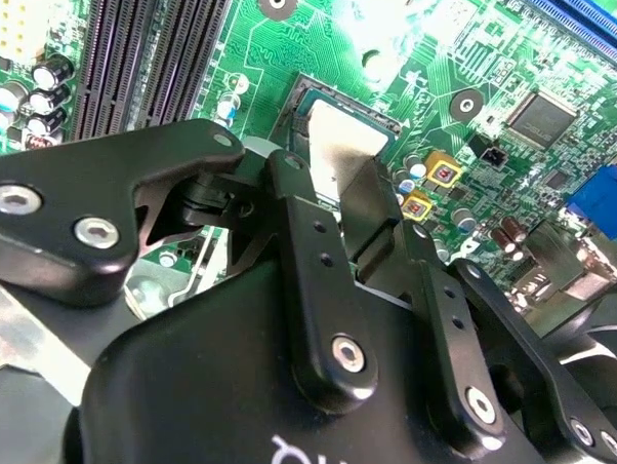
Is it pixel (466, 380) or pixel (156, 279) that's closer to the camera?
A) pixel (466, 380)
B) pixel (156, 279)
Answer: A
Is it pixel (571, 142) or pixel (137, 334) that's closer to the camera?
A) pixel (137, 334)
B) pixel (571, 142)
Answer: A
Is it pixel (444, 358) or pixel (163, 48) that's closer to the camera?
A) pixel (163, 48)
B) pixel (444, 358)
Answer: B
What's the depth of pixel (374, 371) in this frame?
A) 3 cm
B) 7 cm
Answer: B
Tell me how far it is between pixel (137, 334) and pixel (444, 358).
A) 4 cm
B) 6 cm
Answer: B
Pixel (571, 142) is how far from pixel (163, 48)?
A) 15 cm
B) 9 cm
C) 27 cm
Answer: A
